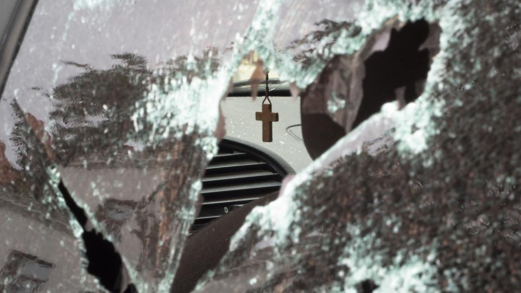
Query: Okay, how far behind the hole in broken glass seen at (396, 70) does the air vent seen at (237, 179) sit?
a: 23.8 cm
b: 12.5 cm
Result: a
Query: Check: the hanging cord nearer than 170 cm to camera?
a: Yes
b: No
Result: a
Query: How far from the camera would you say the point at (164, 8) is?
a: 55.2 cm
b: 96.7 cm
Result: b
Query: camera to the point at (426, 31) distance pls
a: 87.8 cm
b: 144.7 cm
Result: a
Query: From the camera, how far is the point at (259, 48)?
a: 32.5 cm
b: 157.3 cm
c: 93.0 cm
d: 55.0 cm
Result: c
